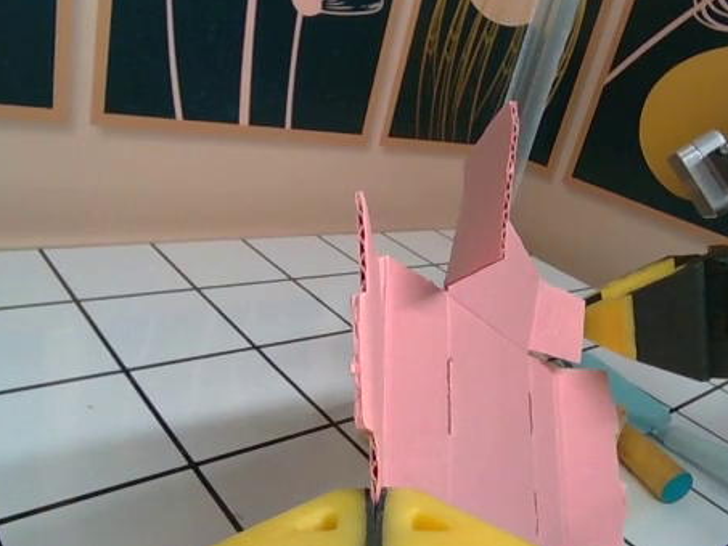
<question>For point (351, 113) and point (301, 366), which is farther from the camera?</question>
<answer>Point (351, 113).</answer>
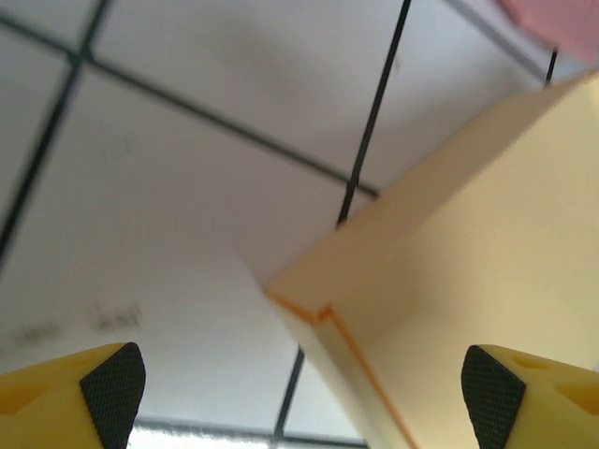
<question>For point (52, 310) and point (363, 123), which is farther from the camera?</question>
<answer>Point (363, 123).</answer>
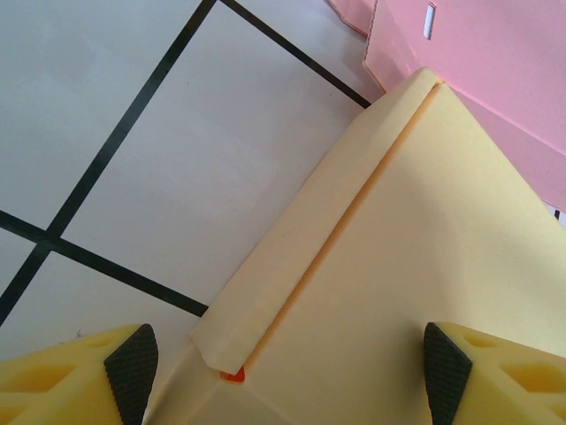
<question>For point (407, 150) and point (211, 14), which is farther from the camera?</question>
<answer>Point (211, 14).</answer>
